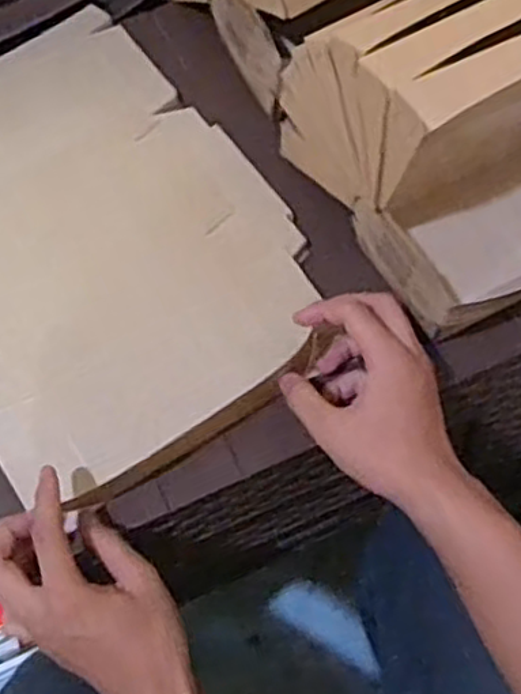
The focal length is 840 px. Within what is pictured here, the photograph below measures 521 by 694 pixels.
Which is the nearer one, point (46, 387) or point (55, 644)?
point (55, 644)

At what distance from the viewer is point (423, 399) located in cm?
52.2

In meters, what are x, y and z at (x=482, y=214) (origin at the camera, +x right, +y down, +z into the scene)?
(0.161, -0.096, 0.629)

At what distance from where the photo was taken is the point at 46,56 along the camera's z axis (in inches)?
29.40

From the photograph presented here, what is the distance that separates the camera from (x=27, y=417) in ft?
1.905

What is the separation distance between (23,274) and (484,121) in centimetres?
35.8

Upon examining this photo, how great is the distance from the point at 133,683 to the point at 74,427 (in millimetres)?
184

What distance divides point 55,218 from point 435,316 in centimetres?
31.0

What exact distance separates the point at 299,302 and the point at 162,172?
17.5 cm

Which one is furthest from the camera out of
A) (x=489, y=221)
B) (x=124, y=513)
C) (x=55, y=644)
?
(x=489, y=221)

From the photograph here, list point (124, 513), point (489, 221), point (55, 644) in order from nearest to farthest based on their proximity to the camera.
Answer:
point (55, 644) < point (124, 513) < point (489, 221)

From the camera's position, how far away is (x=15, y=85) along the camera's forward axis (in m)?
0.732

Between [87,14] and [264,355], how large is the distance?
381mm

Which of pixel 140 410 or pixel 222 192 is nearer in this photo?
pixel 140 410

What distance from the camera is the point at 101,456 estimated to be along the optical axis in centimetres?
57.4

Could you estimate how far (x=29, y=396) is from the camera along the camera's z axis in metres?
0.588

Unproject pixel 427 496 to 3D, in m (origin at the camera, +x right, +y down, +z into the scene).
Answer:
(0.098, 0.088, 0.497)

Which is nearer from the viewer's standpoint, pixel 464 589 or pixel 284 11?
pixel 464 589

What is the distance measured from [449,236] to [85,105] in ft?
1.084

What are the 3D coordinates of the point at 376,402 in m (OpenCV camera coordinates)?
(0.071, 0.035, 0.521)

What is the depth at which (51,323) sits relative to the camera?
621mm

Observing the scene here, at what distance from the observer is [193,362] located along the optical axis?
0.601 m

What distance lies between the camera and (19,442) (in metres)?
0.573
